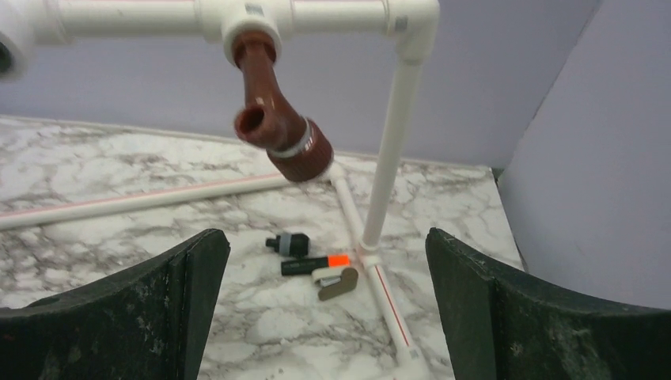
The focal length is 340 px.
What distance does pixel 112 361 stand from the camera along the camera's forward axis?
74 mm

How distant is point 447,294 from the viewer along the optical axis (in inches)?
4.71

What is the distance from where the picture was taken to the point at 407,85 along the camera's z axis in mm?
315

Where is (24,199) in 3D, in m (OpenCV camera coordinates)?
(-0.536, 0.012, 0.581)

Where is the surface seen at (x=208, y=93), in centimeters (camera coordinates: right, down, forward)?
(-24.9, -19.1, 66.0)

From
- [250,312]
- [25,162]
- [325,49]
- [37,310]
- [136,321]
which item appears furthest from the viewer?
[25,162]

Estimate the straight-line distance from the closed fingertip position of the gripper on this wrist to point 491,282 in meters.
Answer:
0.077

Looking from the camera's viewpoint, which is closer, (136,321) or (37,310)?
(37,310)

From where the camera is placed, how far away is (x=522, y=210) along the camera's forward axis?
26.05 inches

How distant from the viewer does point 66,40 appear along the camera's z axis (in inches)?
8.47

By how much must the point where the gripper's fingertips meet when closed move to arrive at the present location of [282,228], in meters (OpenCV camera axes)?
(-0.088, 0.043, 0.437)

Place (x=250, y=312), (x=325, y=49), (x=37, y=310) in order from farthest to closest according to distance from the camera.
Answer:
(x=325, y=49), (x=250, y=312), (x=37, y=310)

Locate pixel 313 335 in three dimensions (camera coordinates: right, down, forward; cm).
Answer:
(-3.3, 19.6, 46.7)

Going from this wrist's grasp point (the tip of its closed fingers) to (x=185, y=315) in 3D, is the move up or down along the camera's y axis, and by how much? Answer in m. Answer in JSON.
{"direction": "down", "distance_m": 0.020}

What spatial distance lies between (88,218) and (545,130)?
805 mm

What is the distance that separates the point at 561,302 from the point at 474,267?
1.12 inches

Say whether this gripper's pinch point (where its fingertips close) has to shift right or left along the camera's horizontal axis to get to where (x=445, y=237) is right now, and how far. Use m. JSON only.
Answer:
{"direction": "right", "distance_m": 0.045}

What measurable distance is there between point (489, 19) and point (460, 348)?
1.847ft

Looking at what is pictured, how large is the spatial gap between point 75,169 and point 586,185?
2.862 ft

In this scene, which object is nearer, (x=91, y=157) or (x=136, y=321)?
(x=136, y=321)

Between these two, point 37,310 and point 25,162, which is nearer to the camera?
point 37,310

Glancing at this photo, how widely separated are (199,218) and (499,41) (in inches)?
22.72

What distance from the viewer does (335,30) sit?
0.848 feet

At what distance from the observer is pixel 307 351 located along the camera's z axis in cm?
45.2

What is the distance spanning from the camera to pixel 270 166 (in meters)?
0.686

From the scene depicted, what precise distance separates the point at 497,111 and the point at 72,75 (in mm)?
819

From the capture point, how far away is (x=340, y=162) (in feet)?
2.331
